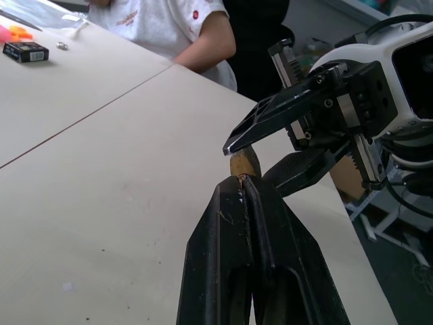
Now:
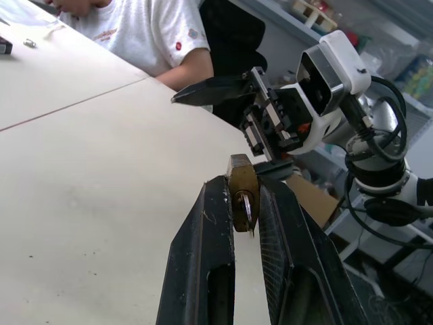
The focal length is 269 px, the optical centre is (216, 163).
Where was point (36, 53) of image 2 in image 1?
[69, 54]
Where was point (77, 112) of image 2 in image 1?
[116, 109]
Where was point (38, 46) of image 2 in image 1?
[69, 47]
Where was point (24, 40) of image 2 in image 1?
[56, 43]
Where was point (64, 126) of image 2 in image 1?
[107, 124]
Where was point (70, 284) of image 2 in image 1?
[140, 272]
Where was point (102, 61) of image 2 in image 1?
[128, 53]
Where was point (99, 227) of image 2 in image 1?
[155, 218]
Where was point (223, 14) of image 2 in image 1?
out of view
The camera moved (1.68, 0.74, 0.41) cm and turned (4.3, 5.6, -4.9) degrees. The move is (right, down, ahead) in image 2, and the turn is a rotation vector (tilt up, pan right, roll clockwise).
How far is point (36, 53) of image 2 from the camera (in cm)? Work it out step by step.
Match in image 1: (69, 54)
Lens distortion: small
With the camera's turn undone = (69, 54) rotated by (-4.3, -5.6, 4.9) degrees = (48, 58)
Shift in x = 48 - 36 = 12 px
Pixels from centre = 48 - 216 = -168 px
Depth = (focal length * move right - pixels from centre * move ahead) / shift = (269 * 1.68 - (-168) * 0.41) / 12 = (451.92 - (-68.88)) / 12 = 520.8 / 12 = 43.4 cm
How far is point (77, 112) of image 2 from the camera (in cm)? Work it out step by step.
Match in image 1: (116, 109)
Lens distortion: small
With the camera's turn undone = (116, 109) rotated by (-4.3, -5.6, 4.9) degrees = (91, 118)
Shift in x = 91 - 77 = 14 px
Pixels from centre = 91 - 216 = -125 px
Depth = (focal length * move right - pixels from centre * move ahead) / shift = (269 * 1.68 - (-125) * 0.41) / 14 = (451.92 - (-51.25)) / 14 = 503.17 / 14 = 35.9 cm
